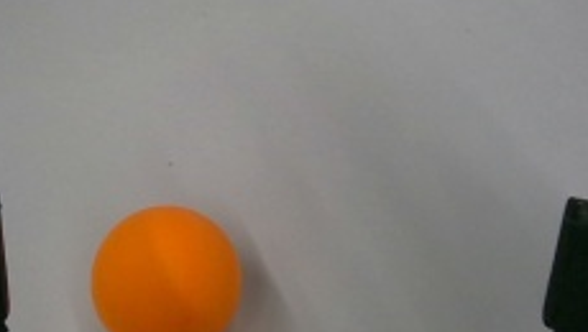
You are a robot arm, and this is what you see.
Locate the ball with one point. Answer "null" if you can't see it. (167,279)
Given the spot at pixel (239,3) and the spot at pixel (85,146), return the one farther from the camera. The spot at pixel (239,3).
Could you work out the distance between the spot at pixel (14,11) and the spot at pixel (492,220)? 20.6 centimetres.
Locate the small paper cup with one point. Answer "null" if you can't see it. null
